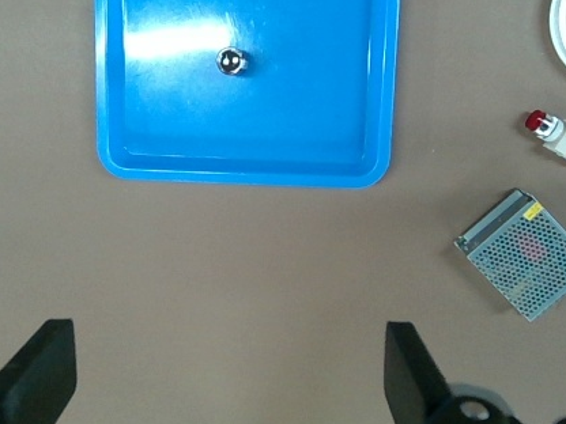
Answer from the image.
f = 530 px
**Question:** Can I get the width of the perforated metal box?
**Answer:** 12.4 centimeters

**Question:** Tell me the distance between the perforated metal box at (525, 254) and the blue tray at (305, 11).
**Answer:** 37.1 centimeters

